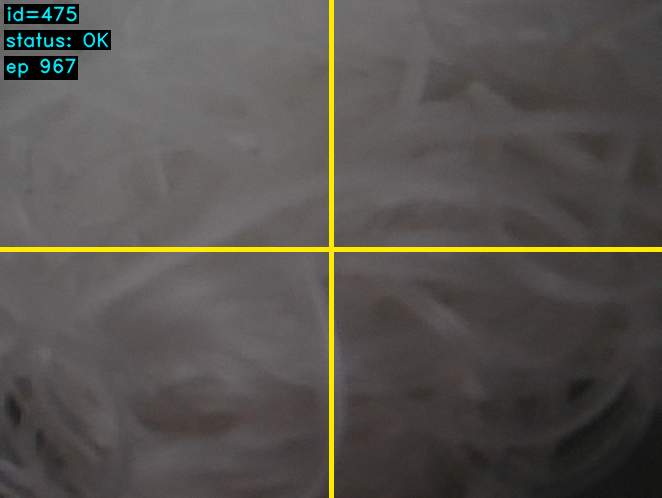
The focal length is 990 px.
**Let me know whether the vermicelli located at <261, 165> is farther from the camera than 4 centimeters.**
yes

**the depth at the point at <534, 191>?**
It's 9.3 centimeters away.

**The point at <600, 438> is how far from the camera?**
Approximately 8.7 centimeters.

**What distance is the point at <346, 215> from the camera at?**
Around 8.9 centimeters.

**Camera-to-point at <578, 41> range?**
It's about 10.3 centimeters away.

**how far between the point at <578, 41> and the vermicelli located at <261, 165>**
It comes to 3.6 centimeters.

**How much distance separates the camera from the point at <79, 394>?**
I'd estimate 8.5 centimeters.

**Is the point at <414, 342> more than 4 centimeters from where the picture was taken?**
yes

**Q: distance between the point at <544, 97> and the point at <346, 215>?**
Around 2.9 centimeters, point to point.

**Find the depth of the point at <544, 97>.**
10.4 centimeters from the camera.

